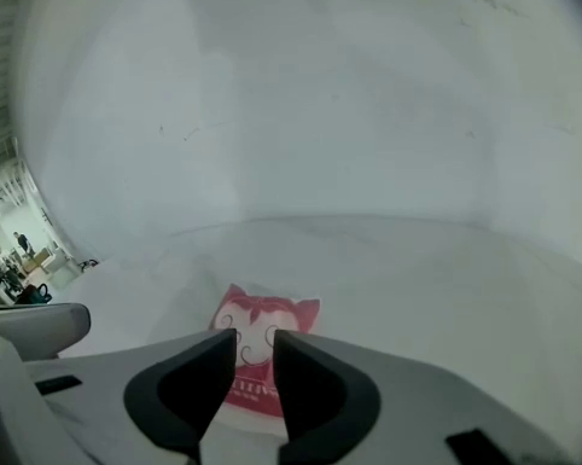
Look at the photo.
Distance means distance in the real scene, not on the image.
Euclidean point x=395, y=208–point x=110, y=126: 24.5 inches
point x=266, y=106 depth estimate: 8.6 inches
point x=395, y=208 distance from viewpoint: 10.2 inches
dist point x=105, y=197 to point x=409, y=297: 32.0 inches
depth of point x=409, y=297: 6.4 inches
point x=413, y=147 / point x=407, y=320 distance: 8.0 inches
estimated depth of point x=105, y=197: 16.5 inches
